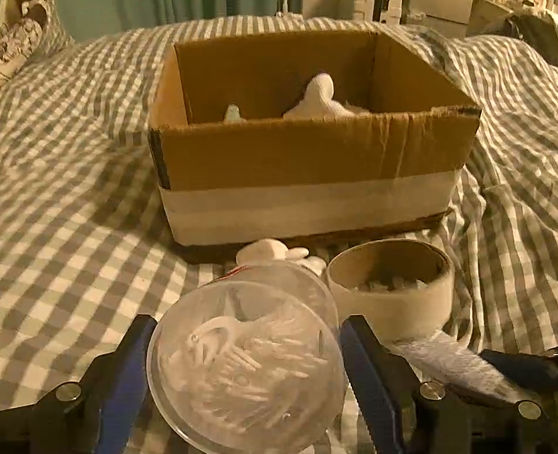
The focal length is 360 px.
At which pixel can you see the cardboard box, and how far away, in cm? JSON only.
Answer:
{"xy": [309, 141], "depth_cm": 19.6}

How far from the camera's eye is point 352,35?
331 millimetres

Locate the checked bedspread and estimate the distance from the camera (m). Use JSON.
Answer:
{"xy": [31, 240], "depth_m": 0.171}

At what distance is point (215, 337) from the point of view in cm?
9.5

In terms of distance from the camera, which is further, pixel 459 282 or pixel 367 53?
pixel 367 53

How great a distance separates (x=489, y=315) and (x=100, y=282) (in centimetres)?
25.3

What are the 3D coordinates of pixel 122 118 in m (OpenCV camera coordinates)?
(-0.186, -0.131, 0.384)

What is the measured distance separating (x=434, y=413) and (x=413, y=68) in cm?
30.1

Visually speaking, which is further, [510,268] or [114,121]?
[114,121]

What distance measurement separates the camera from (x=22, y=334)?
121 millimetres

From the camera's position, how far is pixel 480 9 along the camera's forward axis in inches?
65.23

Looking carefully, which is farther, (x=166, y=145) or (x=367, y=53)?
(x=367, y=53)

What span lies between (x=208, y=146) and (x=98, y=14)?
4.808 feet

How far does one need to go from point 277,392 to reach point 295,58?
0.331 metres

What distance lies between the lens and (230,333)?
3.73 inches

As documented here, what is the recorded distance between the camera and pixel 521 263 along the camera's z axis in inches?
8.95

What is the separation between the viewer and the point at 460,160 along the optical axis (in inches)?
9.09

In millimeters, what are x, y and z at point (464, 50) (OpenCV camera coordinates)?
(298, -275, 457)

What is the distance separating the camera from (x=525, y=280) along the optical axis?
22.1 cm
